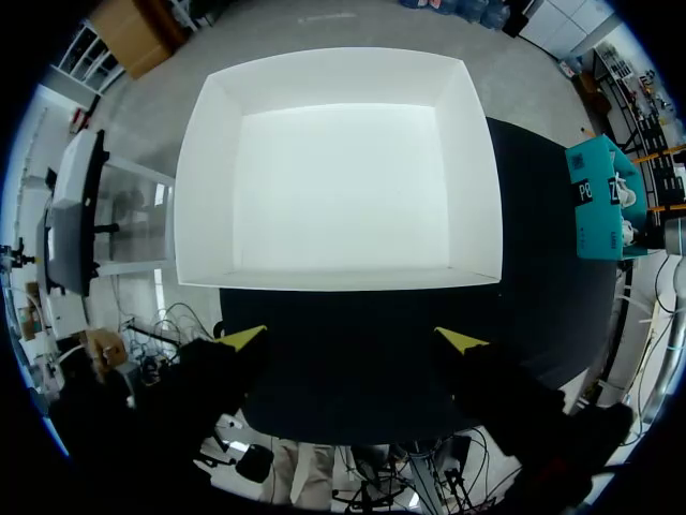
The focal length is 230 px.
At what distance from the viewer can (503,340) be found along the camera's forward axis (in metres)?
0.352

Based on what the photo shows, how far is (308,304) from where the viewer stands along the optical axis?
0.356 metres

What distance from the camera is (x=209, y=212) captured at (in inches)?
11.15

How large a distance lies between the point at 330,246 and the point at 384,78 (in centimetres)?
29.2

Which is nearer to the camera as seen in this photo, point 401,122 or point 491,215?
point 491,215

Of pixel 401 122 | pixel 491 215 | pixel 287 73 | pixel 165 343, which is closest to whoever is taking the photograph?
pixel 491 215

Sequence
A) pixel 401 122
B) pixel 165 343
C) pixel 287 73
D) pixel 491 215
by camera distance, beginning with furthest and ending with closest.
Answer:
pixel 165 343 > pixel 401 122 > pixel 287 73 > pixel 491 215

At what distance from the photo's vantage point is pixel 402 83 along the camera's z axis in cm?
28.8

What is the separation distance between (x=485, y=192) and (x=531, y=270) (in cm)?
25.9

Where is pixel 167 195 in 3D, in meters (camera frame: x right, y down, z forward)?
(-1.174, -0.374, 1.094)

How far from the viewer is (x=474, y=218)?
0.269 m

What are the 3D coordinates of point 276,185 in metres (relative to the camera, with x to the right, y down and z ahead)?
(-0.118, -0.112, 0.348)

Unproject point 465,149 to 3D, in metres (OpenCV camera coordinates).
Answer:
(0.169, -0.147, 0.266)

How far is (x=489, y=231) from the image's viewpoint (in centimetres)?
23.4

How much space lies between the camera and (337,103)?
0.343 metres

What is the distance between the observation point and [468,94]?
0.720 feet

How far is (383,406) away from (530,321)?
355mm

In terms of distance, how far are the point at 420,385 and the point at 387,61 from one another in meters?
0.553

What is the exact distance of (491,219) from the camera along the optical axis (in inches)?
8.98

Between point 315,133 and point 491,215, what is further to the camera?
point 315,133

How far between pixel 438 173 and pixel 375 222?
0.464ft

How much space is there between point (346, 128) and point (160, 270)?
1585 mm

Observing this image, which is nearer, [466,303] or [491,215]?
[491,215]
